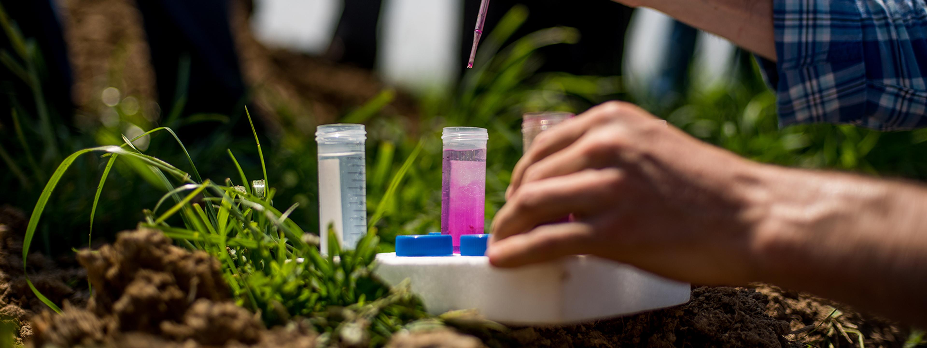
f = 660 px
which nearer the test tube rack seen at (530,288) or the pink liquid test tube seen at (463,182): The test tube rack.
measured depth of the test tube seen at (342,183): 422 millimetres.
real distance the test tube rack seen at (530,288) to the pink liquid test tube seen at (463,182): 103 millimetres.
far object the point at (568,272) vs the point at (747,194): The point at (568,272).
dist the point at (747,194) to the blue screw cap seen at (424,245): 182 millimetres.
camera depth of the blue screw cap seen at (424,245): 394 millimetres.
